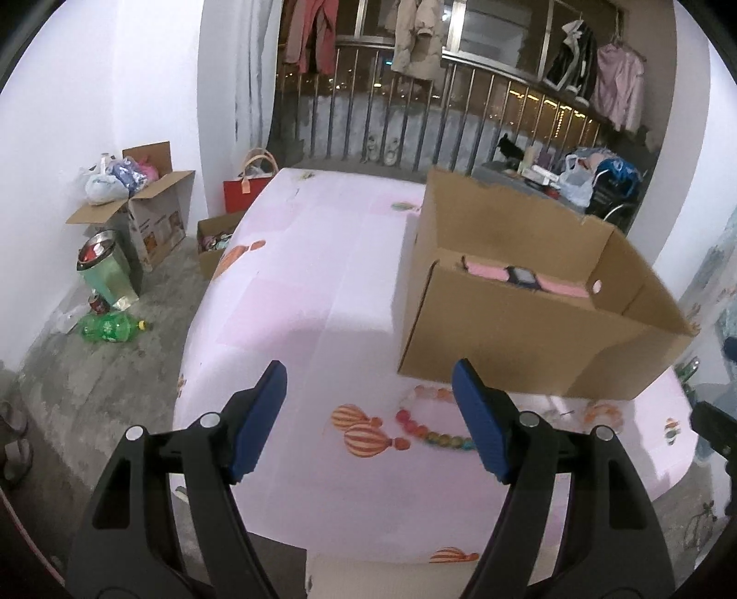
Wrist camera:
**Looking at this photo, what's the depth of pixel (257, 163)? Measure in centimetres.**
110.5 centimetres.

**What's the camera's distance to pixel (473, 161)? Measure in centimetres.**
208.7 centimetres.

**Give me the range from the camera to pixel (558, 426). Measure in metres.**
0.201 metres.

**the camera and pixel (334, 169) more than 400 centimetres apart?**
No.

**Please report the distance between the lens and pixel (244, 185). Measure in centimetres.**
109.2 centimetres.

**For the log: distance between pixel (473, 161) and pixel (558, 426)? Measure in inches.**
92.8 inches.

